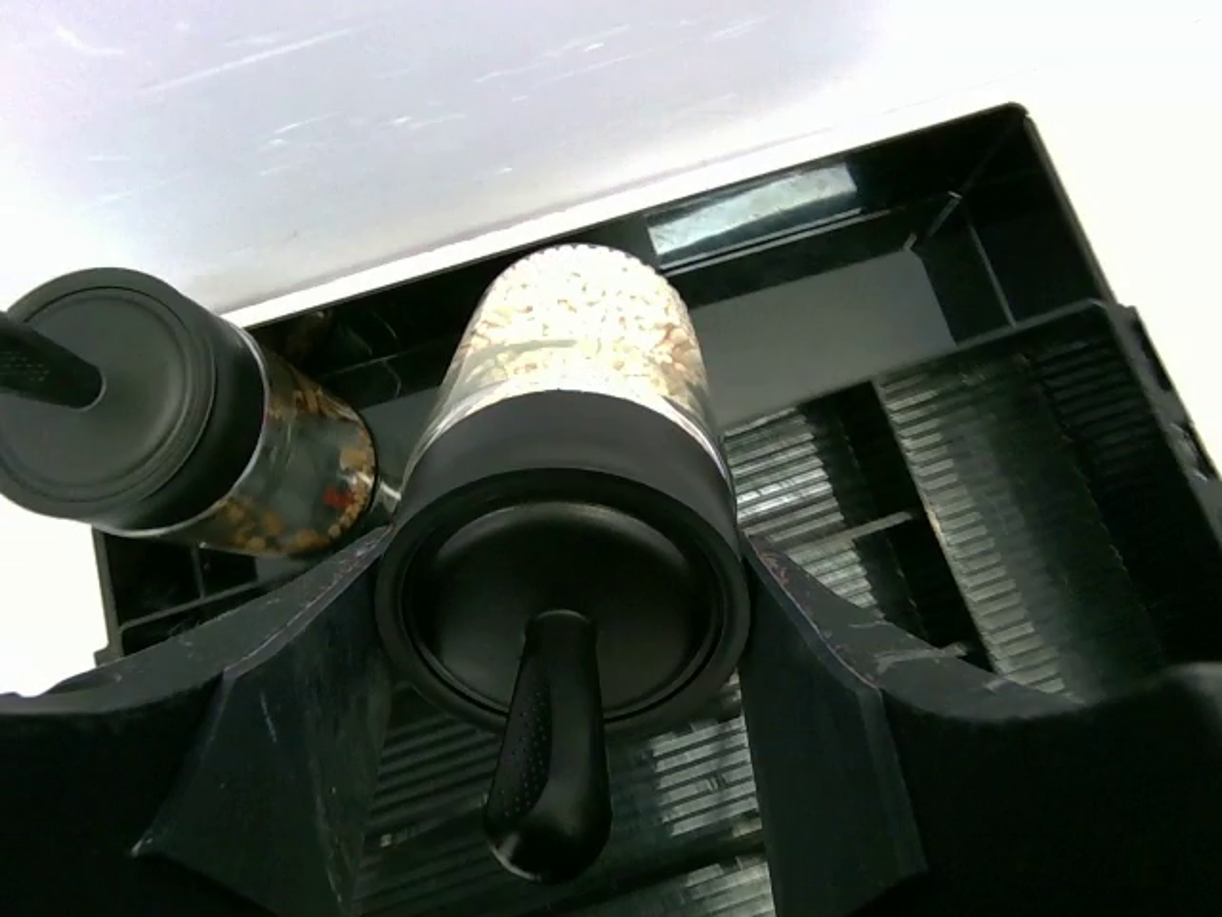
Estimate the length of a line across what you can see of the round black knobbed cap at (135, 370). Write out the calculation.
Real span ≈ 6.1 cm
Edges: (118, 527), (146, 275)
Span in pixels = √((146 - 118)² + (527 - 275)²) = 254 px
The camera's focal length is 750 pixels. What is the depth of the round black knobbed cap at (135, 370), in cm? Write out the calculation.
Depth = focal length · real span / span in pixels = 750 · 6.1 / 254 = 18.0 cm
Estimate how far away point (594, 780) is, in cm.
9.0
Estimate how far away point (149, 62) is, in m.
0.192
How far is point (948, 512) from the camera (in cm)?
25.7
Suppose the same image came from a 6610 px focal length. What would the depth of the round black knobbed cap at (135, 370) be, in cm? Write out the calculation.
Depth = focal length · real span / span in pixels = 6610 · 6.1 / 254 = 158.7 cm
